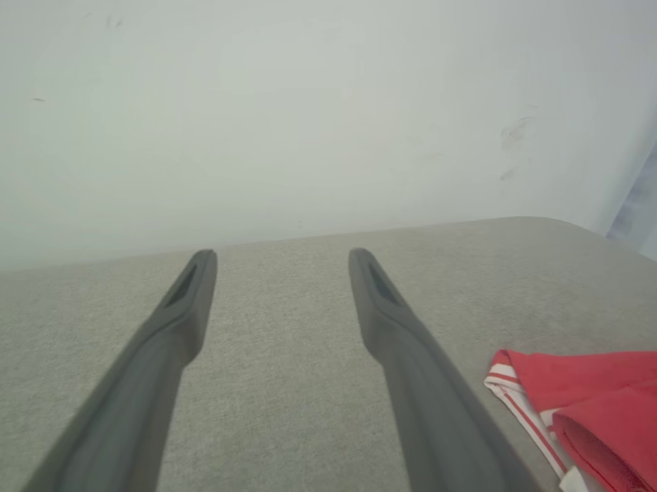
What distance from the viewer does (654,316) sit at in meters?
0.367

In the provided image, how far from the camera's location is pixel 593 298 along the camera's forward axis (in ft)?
1.251

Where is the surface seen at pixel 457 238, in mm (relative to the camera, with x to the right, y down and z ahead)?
(176, -12, 482)

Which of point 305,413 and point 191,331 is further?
point 305,413

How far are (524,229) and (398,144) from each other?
0.250 meters

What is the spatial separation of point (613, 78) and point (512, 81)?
28.5cm

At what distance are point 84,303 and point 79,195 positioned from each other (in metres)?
0.249

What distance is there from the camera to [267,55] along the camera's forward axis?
1.532 ft

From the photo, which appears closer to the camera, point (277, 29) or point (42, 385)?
point (42, 385)

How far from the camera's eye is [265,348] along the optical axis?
0.874 ft

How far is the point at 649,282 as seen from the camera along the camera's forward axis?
1.419 feet

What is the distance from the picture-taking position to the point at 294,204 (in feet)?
1.976

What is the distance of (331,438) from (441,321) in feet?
0.508

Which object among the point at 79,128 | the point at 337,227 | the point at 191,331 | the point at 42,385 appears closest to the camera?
the point at 191,331

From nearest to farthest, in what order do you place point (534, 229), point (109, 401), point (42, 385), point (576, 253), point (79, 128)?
1. point (109, 401)
2. point (42, 385)
3. point (79, 128)
4. point (576, 253)
5. point (534, 229)

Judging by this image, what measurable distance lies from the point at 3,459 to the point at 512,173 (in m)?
0.885

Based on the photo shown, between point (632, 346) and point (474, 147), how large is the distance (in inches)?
18.61

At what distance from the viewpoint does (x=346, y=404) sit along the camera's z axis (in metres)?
0.234

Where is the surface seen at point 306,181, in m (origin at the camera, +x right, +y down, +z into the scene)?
(-0.040, -0.115, 0.589)

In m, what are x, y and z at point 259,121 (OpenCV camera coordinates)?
(-0.107, -0.194, 0.507)

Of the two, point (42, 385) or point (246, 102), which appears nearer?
point (42, 385)

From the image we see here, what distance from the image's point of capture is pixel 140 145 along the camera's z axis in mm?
457

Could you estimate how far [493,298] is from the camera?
35.7cm
